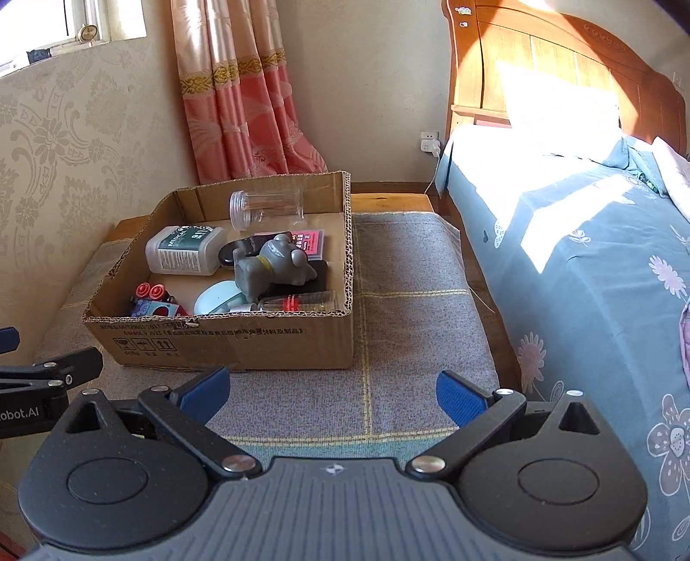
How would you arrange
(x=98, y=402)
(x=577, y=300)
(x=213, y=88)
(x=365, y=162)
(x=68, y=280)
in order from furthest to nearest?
(x=365, y=162) → (x=213, y=88) → (x=577, y=300) → (x=68, y=280) → (x=98, y=402)

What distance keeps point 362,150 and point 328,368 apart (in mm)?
1335

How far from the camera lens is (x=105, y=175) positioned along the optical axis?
1.528 feet

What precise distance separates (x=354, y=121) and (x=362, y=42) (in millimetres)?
375

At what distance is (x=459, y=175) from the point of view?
3.650 feet

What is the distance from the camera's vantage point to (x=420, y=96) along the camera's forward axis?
119.0cm

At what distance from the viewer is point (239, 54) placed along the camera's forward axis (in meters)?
0.714

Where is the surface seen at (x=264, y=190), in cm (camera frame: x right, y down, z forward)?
(-9.3, -14.1, 40.9)

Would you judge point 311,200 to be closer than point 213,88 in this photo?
Yes

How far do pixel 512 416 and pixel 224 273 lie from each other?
1.090 ft

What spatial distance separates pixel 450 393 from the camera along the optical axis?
11.8 centimetres

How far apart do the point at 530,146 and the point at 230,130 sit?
3.403 ft

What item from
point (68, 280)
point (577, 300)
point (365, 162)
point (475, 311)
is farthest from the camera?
point (365, 162)

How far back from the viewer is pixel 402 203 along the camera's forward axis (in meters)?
0.470

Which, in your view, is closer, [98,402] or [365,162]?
[98,402]

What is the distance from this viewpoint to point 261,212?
41.7cm

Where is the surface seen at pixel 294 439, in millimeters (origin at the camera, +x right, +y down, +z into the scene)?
(-31, 115, 240)

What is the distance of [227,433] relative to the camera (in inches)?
9.58

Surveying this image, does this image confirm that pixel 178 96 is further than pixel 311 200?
Yes

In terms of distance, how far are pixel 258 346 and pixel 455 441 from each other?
0.207m

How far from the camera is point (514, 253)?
74.9 centimetres

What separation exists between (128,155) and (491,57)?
1.293 metres

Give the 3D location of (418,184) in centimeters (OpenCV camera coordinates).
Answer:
(42.2, -55.5, 149.9)
